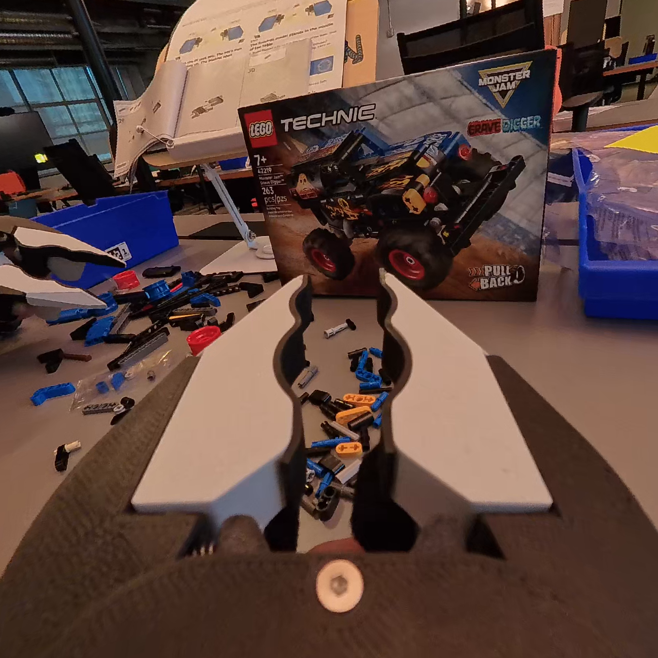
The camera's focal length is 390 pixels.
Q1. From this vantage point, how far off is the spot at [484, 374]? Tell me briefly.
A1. 8.7 cm.

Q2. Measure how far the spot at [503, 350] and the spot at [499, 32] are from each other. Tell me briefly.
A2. approx 116.7 cm

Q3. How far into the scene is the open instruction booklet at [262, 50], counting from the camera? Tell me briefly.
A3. Depth: 50.8 cm.

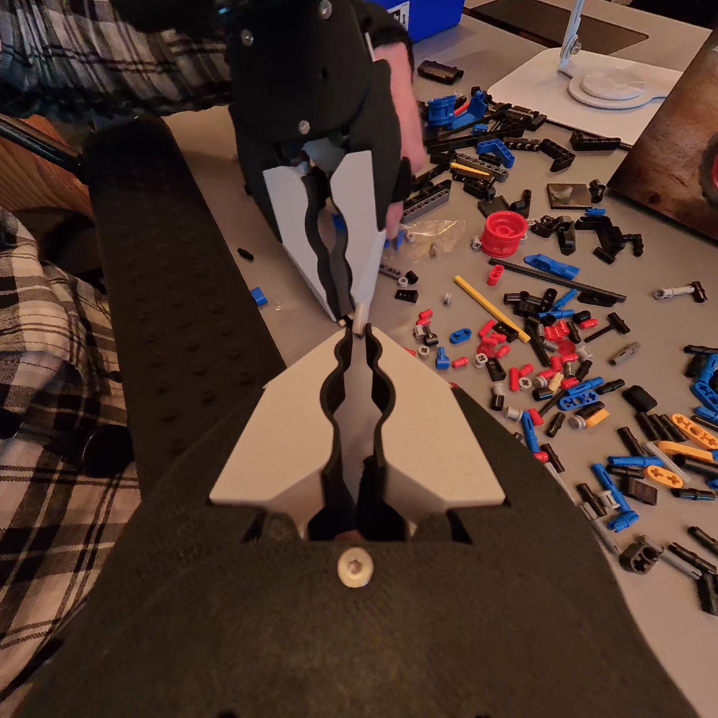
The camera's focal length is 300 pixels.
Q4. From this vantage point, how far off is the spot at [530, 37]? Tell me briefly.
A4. 44.6 cm.

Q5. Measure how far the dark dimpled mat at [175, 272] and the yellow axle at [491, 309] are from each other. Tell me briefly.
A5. approx 24.8 cm

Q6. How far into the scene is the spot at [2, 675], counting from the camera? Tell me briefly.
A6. Depth: 15.1 cm.

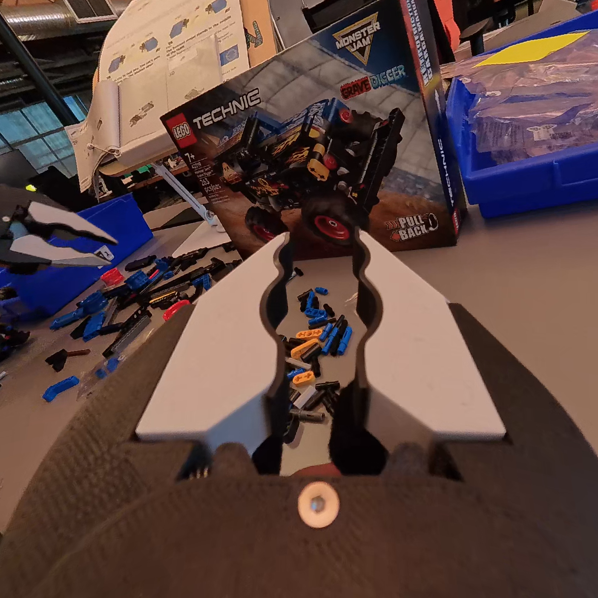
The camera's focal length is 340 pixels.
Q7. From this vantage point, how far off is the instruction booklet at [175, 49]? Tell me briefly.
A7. 50.3 cm.

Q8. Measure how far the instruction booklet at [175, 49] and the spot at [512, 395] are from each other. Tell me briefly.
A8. approx 63.5 cm

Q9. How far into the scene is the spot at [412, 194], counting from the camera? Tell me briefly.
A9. Depth: 27.1 cm.

